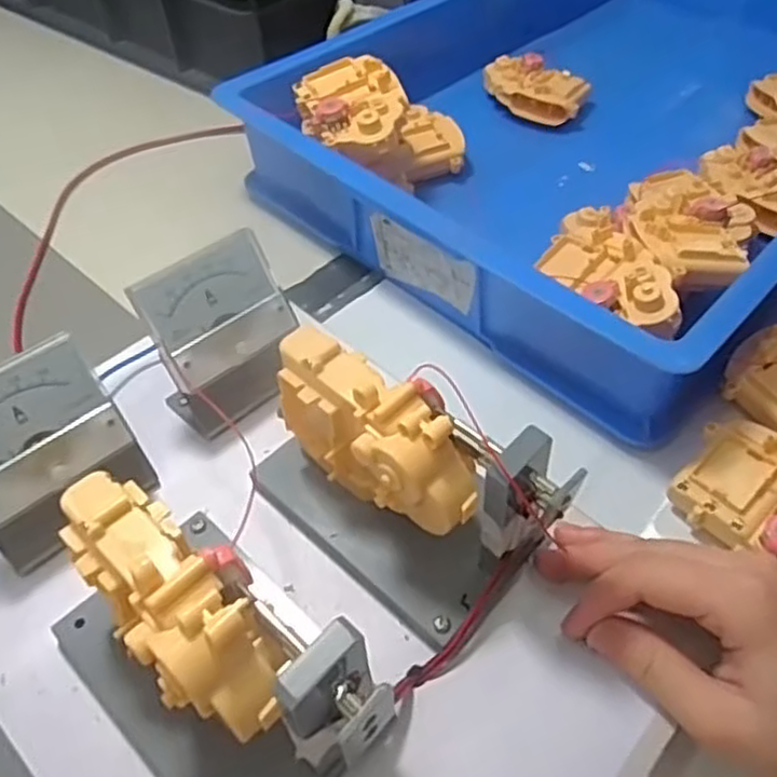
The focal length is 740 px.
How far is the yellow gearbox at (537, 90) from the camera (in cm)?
69.8
